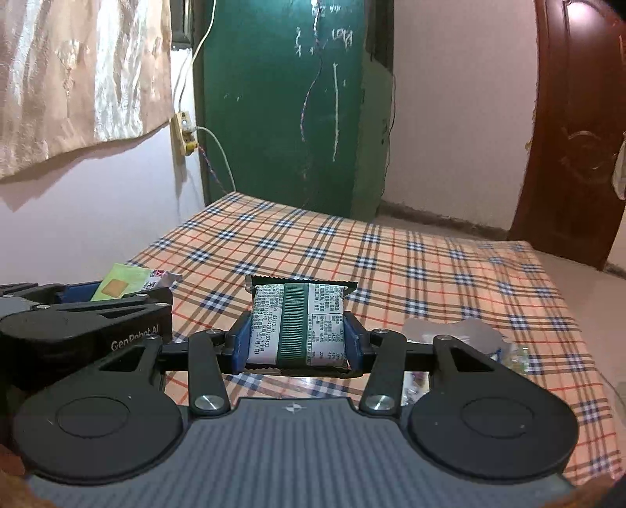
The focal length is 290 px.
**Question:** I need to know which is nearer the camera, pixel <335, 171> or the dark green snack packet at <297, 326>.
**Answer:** The dark green snack packet at <297, 326>.

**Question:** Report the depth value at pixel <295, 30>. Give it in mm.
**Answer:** About 693 mm.

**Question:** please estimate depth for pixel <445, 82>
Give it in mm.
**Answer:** About 1196 mm.

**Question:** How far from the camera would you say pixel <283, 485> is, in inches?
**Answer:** About 1.4 in.

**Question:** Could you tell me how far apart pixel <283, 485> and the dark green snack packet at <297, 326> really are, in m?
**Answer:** About 0.092 m.

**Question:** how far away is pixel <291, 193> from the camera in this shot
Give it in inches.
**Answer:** About 37.5 in.

